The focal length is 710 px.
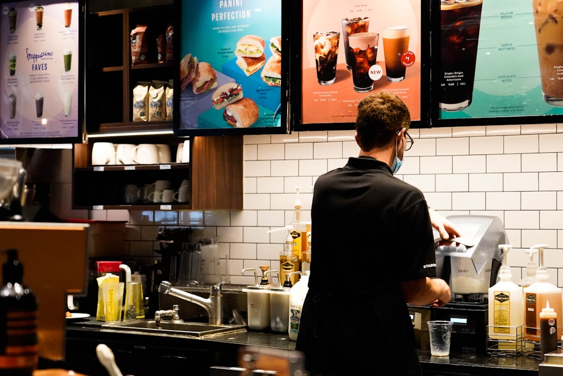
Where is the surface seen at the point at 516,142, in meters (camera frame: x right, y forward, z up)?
(1.27, 3.85, 0.25)

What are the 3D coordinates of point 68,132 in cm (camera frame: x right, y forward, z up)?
(-141, 474, 37)

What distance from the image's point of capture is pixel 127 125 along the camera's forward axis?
4.58m

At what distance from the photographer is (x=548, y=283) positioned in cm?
317

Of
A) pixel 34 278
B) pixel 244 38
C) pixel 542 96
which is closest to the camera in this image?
pixel 34 278

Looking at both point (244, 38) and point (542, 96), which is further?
point (244, 38)

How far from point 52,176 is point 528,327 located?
11.5 ft

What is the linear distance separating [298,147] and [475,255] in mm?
1524

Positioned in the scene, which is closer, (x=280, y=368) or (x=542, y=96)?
(x=280, y=368)

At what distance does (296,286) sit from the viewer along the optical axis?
3684 mm

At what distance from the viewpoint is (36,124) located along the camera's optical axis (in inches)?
192

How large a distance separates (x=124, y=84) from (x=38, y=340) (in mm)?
3474

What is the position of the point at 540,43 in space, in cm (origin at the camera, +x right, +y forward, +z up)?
(130, 359, 73)

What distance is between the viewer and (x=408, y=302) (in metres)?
2.60

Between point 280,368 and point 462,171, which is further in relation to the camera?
point 462,171

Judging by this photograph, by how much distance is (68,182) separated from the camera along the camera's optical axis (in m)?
5.21

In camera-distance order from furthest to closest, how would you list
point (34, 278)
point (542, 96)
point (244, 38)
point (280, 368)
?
point (244, 38) > point (542, 96) > point (34, 278) > point (280, 368)

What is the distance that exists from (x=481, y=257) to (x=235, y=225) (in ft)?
5.99

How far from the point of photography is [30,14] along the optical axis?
490 cm

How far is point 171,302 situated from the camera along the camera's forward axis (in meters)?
4.39

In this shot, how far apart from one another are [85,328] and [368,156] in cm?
221

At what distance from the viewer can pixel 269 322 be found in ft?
13.0

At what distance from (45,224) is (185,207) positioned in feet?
9.32
